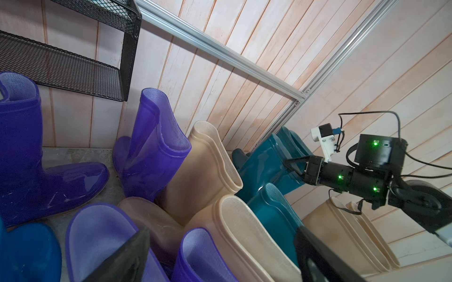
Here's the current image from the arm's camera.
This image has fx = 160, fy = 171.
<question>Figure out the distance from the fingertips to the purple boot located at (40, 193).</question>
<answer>Around 37.6 centimeters, I'd say.</answer>
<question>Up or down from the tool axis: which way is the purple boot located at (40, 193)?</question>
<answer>It's down.</answer>
